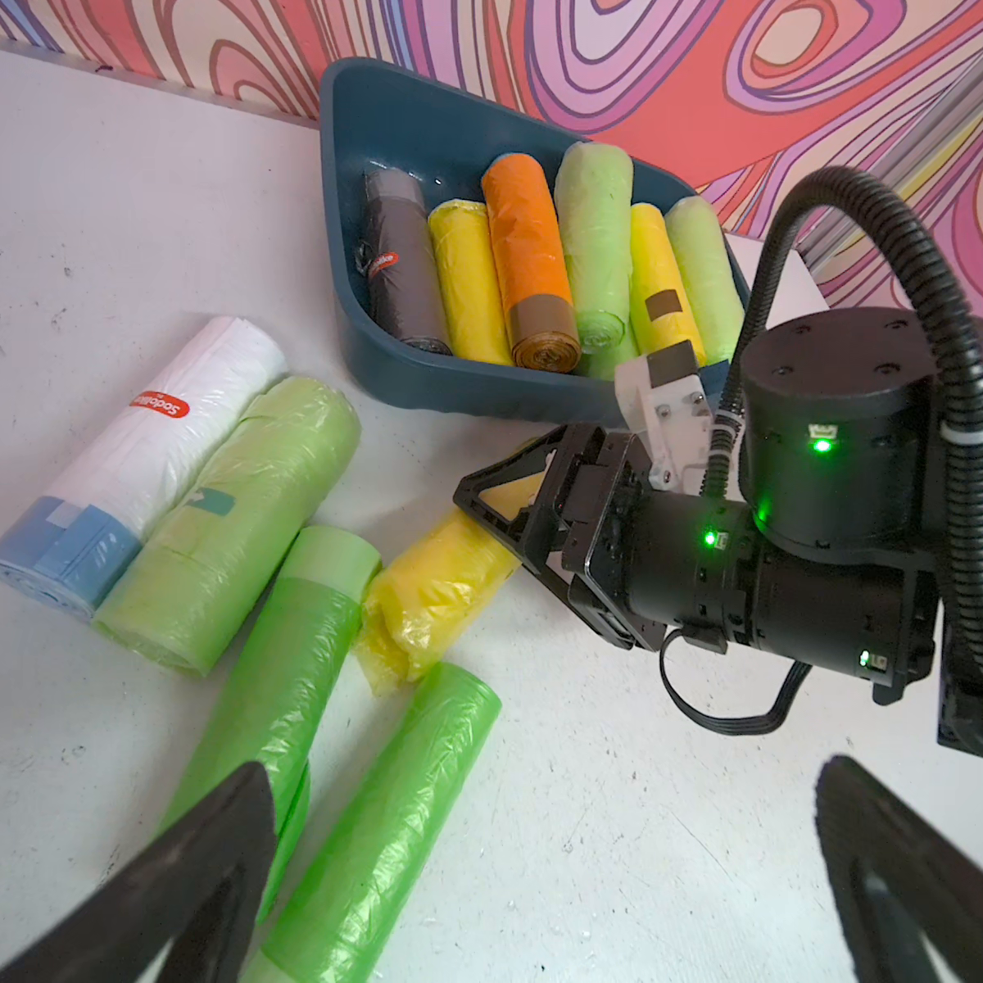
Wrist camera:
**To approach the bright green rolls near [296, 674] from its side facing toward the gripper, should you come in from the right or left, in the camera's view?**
right

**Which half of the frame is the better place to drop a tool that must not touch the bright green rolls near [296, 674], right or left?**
right

